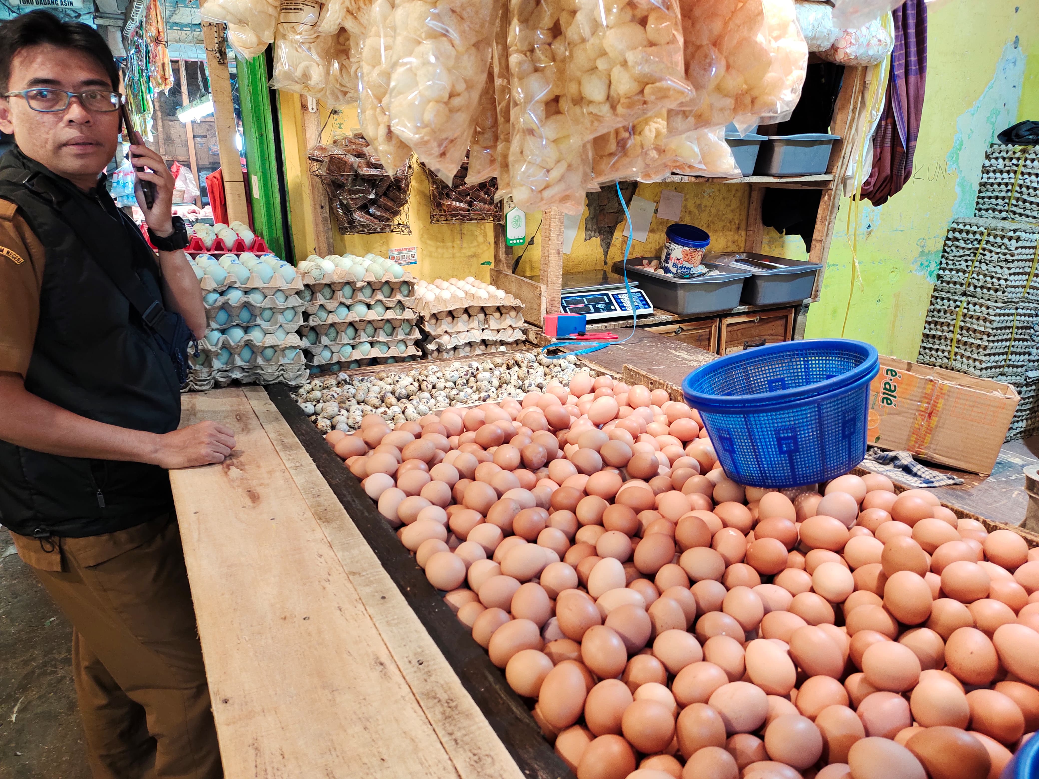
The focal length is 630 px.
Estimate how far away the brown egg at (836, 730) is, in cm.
96.8
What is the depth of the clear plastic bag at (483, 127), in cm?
120.2
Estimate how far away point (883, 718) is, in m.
0.99
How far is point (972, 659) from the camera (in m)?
1.07
